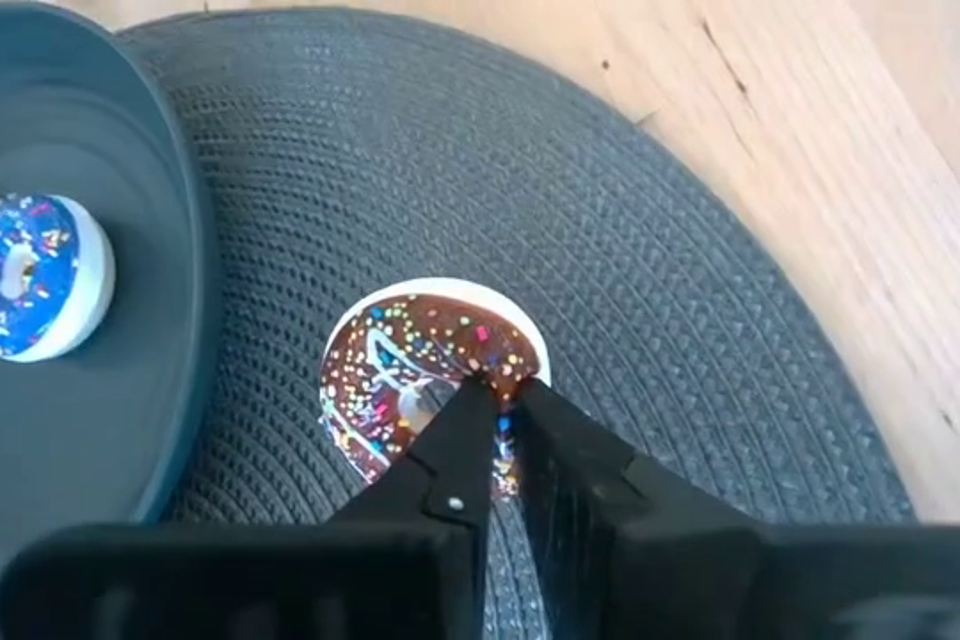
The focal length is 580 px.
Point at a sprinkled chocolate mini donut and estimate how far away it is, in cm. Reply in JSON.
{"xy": [434, 331], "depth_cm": 10.6}
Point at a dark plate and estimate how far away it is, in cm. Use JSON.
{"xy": [31, 447], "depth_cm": 17.7}
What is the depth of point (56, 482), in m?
0.171
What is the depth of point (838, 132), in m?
0.123
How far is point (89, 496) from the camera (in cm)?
16.5
